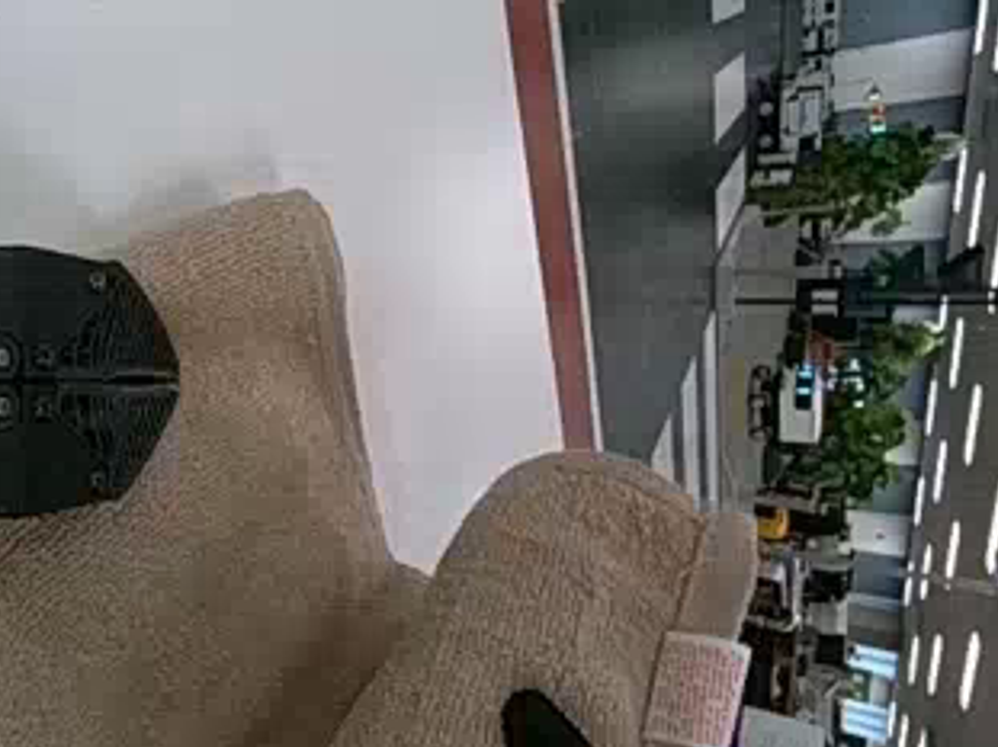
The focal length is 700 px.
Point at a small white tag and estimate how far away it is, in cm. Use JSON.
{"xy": [701, 665], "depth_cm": 20.6}
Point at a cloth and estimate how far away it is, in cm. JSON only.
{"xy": [190, 626], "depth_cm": 22.5}
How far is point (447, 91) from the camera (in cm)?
36.1
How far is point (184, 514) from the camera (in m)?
0.223
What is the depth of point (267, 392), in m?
0.247
